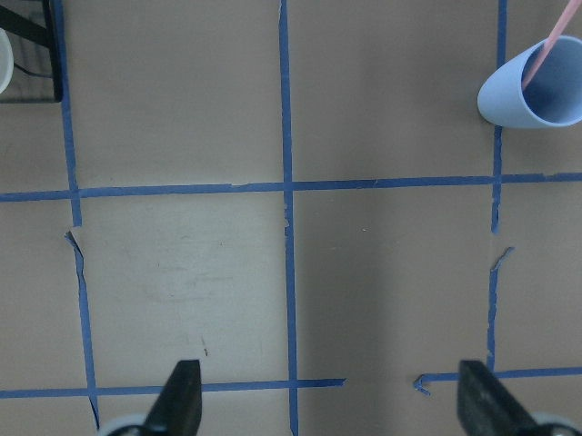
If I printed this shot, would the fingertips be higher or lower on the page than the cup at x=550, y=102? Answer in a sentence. The fingertips are lower in the shot.
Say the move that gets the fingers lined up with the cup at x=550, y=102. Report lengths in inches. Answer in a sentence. The gripper is lined up with the cup at x=550, y=102 once it moves 9.9 inches to the right and 5.8 inches up.
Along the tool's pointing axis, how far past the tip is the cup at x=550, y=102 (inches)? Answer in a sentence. The approach-axis offset between the TCP and the cup at x=550, y=102 is 11.6 inches.
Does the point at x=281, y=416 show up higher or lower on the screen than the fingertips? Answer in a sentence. In the 2D image, the point at x=281, y=416 appears lower than the fingertips.
